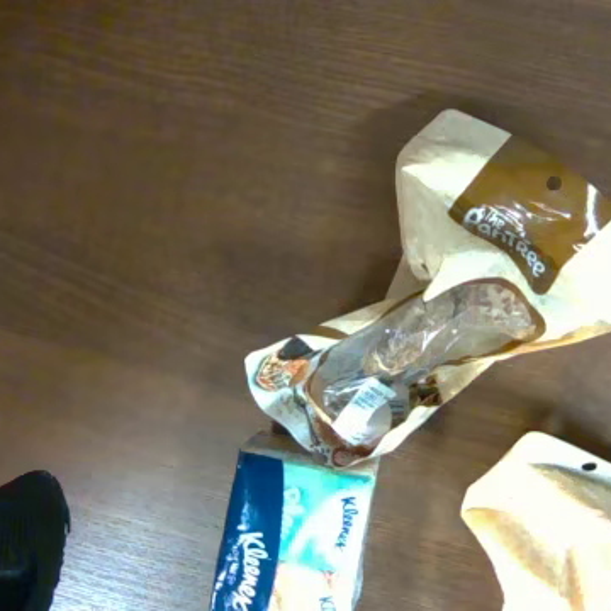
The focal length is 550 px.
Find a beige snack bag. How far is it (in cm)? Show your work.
Location: (538, 269)
Opposite edges: (299, 442), (580, 176)
Size in pixels = sqrt((580 - 299)^2 + (442 - 176)^2) = 387 px
True size: about 20.3 cm
Distance = focal length * true size / size in pixels = 550 * 20.3 / 387 = 28.9 cm
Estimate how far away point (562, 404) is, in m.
0.324
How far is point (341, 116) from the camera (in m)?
0.339
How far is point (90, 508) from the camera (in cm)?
35.6
